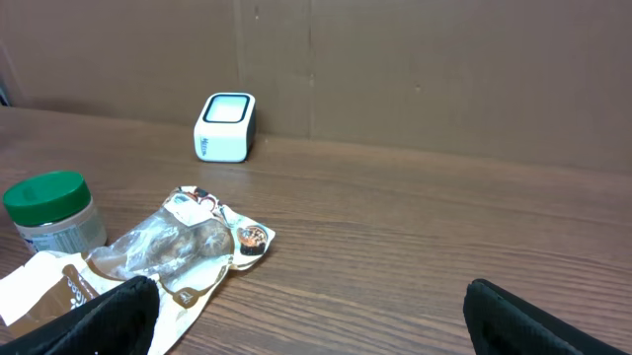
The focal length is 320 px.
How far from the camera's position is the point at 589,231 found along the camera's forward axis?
399 millimetres

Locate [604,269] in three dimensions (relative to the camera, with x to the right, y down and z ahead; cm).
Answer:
(31.4, 10.1, 34.2)

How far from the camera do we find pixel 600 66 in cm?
47.2

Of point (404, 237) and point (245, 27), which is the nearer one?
point (404, 237)

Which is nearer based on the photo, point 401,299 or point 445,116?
point 401,299

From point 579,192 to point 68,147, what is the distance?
0.877 m

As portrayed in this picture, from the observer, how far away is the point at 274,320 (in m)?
0.285

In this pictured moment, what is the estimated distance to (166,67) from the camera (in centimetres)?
66.5

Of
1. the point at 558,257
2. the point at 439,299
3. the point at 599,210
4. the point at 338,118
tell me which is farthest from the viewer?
the point at 338,118

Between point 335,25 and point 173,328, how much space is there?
1.626 feet

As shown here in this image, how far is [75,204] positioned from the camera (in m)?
0.309

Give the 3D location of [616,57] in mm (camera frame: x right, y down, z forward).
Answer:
(441, -173, 463)

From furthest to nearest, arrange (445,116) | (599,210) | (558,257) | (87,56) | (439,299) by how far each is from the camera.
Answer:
(87,56), (445,116), (599,210), (558,257), (439,299)

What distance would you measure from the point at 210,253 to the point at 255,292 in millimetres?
62

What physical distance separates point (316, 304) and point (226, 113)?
372 millimetres

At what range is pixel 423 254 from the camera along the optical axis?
0.361 metres

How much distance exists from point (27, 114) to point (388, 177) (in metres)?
0.856

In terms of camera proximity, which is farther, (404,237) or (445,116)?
(445,116)

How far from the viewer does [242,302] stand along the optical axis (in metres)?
0.302

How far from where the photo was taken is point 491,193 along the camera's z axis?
474 mm

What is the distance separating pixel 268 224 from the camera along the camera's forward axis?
0.406 m

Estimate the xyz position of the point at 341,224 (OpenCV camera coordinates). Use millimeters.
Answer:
(36, 61, 408)

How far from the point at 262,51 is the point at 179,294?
0.456m
